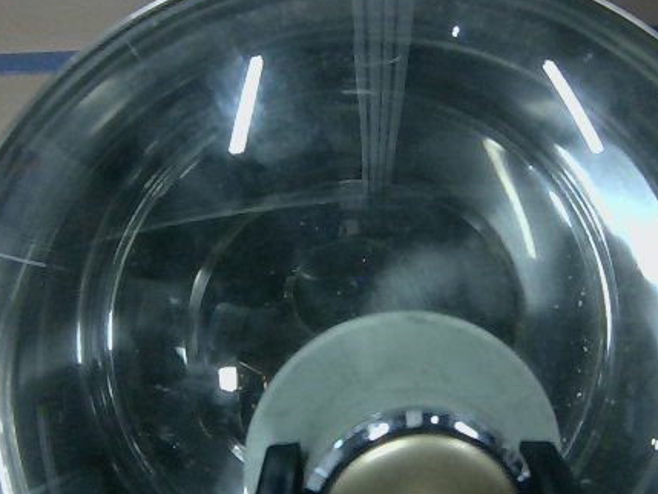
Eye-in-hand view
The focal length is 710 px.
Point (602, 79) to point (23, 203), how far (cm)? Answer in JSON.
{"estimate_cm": 15.8}

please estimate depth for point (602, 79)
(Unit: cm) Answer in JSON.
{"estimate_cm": 18.9}

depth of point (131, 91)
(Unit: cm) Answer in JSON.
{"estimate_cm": 19.1}

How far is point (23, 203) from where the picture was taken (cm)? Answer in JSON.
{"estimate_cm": 19.0}

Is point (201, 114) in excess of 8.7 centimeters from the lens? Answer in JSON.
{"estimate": true}

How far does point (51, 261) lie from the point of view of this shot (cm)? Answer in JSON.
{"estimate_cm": 20.2}

